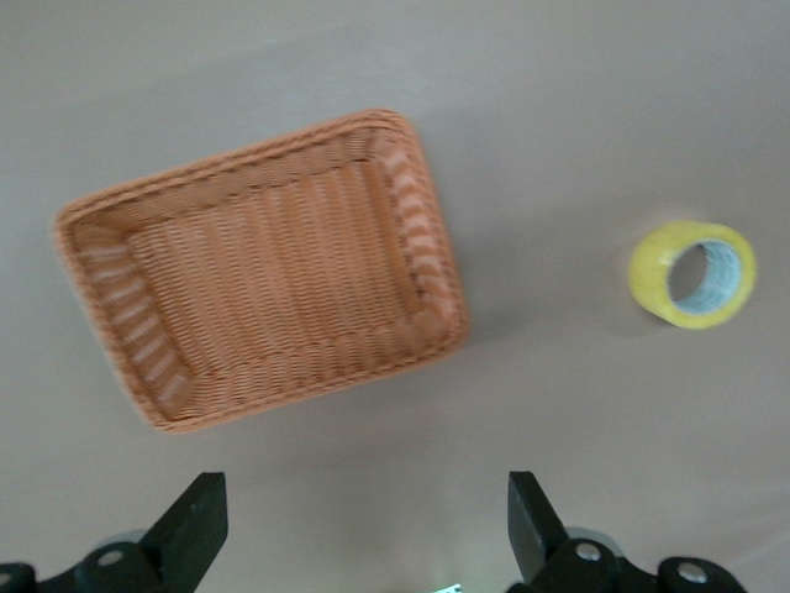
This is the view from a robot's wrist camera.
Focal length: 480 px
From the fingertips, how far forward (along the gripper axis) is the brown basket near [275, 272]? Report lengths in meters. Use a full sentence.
In the gripper's forward direction, the gap from the tips to the brown basket near [275, 272] measures 0.343 m.
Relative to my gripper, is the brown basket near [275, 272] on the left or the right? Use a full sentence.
Horizontally, the brown basket near [275, 272] is offset from the gripper to the left.
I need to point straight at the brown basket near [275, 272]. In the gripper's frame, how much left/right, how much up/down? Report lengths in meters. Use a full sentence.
The in-plane displacement from the gripper axis to the brown basket near [275, 272] amounts to 0.119 m to the left and 0.063 m up.
